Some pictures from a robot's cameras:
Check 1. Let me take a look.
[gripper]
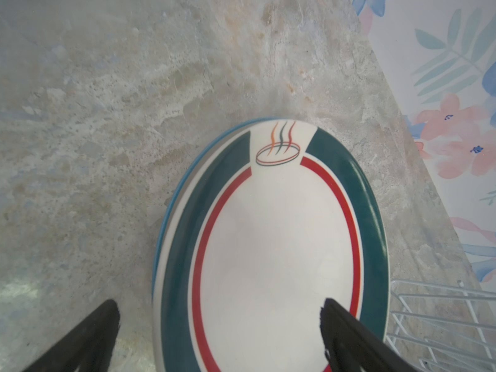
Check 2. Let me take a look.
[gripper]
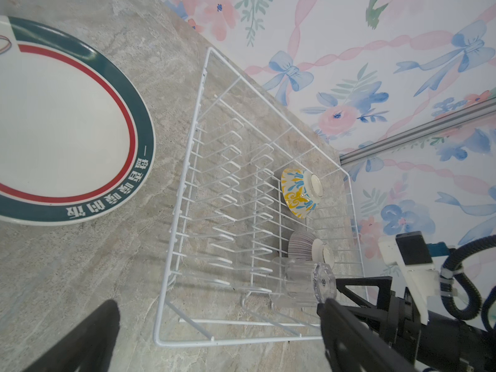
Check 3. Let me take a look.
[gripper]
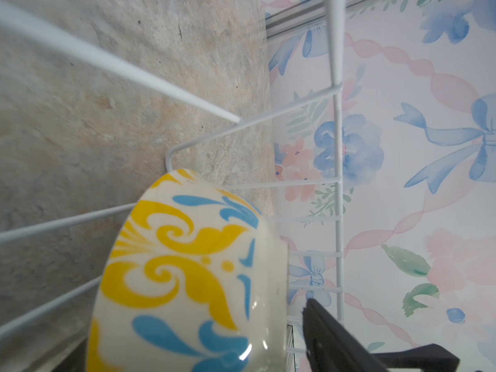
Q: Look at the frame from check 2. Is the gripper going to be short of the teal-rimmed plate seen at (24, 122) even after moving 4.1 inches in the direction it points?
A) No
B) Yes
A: B
